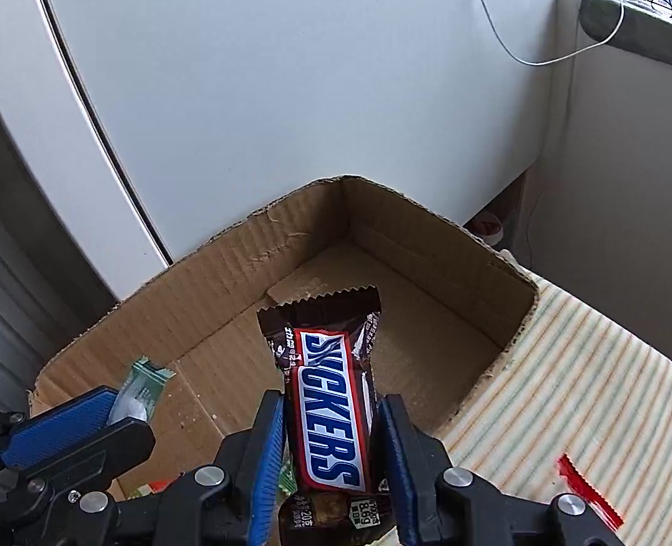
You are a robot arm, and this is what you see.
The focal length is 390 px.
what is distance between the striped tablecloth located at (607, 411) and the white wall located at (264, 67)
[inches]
about 11 in
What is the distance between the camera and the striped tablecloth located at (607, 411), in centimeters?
about 17 cm
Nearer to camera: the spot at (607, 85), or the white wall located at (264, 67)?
the white wall located at (264, 67)
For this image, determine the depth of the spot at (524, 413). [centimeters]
about 18 cm
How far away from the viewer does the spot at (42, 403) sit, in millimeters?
about 164 mm
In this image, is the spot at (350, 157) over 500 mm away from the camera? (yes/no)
no
